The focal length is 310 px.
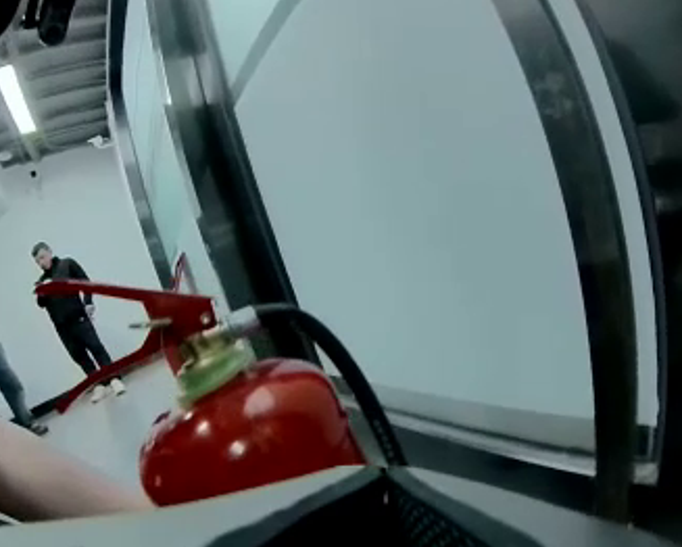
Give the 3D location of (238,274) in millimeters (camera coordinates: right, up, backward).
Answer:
(-243, 0, -748)

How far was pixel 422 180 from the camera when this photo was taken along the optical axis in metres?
0.339

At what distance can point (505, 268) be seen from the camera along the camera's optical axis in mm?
287

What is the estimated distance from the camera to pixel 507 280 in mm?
288

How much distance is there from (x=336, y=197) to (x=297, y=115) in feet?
0.513

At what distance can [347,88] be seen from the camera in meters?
0.390

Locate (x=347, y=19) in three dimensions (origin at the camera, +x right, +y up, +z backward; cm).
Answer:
(-0.2, 32.5, -35.5)

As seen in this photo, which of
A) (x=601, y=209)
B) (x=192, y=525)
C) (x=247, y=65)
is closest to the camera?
(x=192, y=525)

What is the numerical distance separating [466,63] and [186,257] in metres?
1.669

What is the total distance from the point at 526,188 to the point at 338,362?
0.221 meters

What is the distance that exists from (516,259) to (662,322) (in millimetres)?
142

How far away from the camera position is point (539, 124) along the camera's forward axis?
225 millimetres

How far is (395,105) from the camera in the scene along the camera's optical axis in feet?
1.111

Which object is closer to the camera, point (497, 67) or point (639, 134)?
point (639, 134)

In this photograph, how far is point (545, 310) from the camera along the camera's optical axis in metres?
0.262

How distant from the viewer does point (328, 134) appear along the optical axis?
44.4cm

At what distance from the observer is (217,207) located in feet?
2.420

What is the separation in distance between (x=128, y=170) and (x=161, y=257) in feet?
2.574

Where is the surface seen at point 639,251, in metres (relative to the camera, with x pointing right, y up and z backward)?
(0.230, 0.024, -0.183)

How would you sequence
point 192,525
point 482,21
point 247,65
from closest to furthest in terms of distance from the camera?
point 192,525 → point 482,21 → point 247,65

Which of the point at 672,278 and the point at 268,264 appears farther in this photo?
the point at 268,264

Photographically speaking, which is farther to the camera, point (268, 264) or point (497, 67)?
point (268, 264)

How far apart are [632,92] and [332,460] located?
1.014 ft
